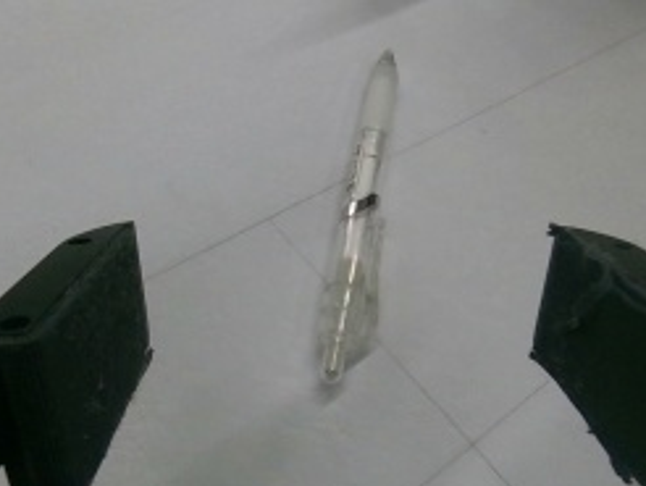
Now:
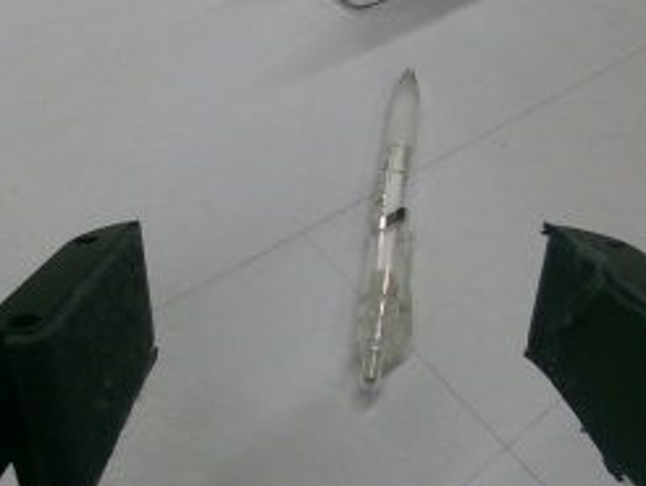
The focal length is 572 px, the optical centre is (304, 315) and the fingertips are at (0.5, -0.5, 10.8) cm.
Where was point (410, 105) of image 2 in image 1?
[388, 88]
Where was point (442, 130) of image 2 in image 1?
[420, 114]
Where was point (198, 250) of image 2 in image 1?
[160, 235]
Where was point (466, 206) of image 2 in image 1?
[440, 193]
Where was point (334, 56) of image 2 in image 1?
[313, 35]
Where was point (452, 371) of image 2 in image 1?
[418, 365]
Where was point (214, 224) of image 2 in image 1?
[177, 208]
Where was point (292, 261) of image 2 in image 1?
[257, 247]
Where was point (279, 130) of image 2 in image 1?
[251, 110]
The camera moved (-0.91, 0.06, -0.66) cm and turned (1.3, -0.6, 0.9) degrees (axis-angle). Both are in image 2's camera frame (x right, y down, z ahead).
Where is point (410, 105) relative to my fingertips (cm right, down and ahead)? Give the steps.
Match in image 1: (388, 88)
Lens distortion: small
Without the rotation = (388, 88) rotated by (-1.3, 0.6, -0.9) degrees = (390, 101)
Disparity in x = 390 − 410 = -20 px
Pixels from centre = 390 − 304 = 86 px
Depth = (focal length × move right − pixels from centre × move ahead) ÷ disparity = (572 × (-0.91) − 86 × (-0.66)) ÷ (-20) = (-520.52 − (-56.76)) ÷ (-20) = -463.76 ÷ (-20) = 23.2 cm
Right of the camera = (x − centre x) × depth ÷ focal length = (410 − 304) × 23.2 ÷ 572 = 4.3 cm
Down from the camera = (y − centre y) × depth ÷ focal length = (105 − 315) × 23.2 ÷ 572 = -8.5 cm
From the fingertips = (right, down, depth) − fingertips = (4.3, -8.5, 23.2) − (0.5, -0.5, 10.8) = (3.8, -8.0, 12.4) cm
Would closing now pinch that exact spot? no
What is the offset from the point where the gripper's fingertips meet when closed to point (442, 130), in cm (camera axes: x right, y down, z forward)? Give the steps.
Match in image 1: (420, 114)
Lens distortion: small
Without the rotation = (420, 114) rotated by (-1.3, 0.6, -0.9) degrees = (422, 126)
Disparity in x = 422 − 442 = -20 px
Pixels from centre = 422 − 304 = 118 px
Depth = (focal length × move right − pixels from centre × move ahead) ÷ disparity = (572 × (-0.91) − 118 × (-0.66)) ÷ (-20) = (-520.52 − (-77.88)) ÷ (-20) = -442.64 ÷ (-20) = 22.1 cm
Right of the camera = (x − centre x) × depth ÷ focal length = (442 − 304) × 22.1 ÷ 572 = 5.3 cm
Down from the camera = (y − centre y) × depth ÷ focal length = (130 − 315) × 22.1 ÷ 572 = -7.1 cm
From the fingertips = (right, down, depth) − fingertips = (5.3, -7.1, 22.1) − (0.5, -0.5, 10.8) = (4.8, -6.6, 11.3) cm
Would closing now pinch that exact spot? no
